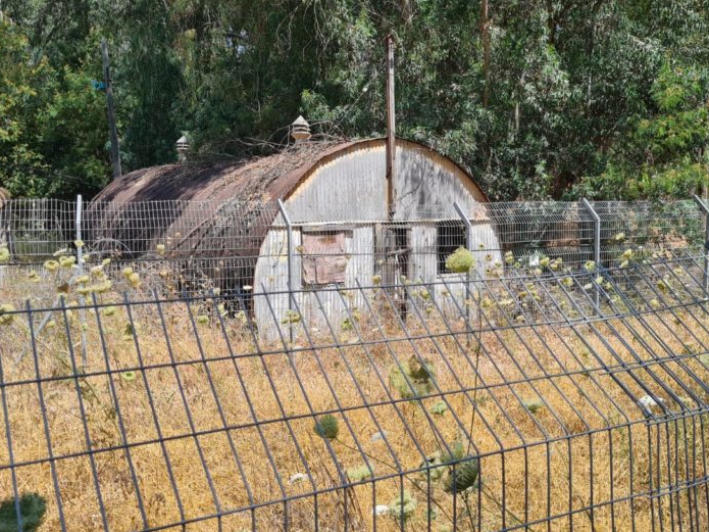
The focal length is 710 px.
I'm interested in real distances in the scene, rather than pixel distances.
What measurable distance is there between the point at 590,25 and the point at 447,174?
6.15m

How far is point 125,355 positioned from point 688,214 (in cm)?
914

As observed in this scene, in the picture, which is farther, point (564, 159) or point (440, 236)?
point (564, 159)

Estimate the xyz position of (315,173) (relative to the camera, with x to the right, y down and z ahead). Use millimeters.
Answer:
(-526, -1270, 9659)

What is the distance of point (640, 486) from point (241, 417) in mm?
2703

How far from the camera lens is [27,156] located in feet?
90.2

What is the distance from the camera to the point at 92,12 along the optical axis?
25093 millimetres

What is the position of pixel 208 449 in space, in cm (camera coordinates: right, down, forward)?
(-97, 122, 473)

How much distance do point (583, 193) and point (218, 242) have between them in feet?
26.0

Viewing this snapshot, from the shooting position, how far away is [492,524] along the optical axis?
3893mm

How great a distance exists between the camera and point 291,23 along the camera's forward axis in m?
14.5

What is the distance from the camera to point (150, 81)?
77.3ft

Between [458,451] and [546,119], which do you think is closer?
[458,451]

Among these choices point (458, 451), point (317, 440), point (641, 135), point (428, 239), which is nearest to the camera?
point (458, 451)

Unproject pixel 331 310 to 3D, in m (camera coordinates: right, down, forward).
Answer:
(-0.30, 0.57, 9.01)

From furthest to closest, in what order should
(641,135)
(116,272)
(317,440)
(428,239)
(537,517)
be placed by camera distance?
(641,135), (428,239), (116,272), (317,440), (537,517)

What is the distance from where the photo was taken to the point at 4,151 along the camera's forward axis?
91.3ft

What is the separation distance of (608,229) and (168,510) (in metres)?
8.05

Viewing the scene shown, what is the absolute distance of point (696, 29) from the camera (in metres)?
13.8

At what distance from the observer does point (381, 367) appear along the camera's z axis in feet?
20.2

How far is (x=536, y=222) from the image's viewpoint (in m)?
10.2

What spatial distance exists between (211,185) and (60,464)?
25.6 ft
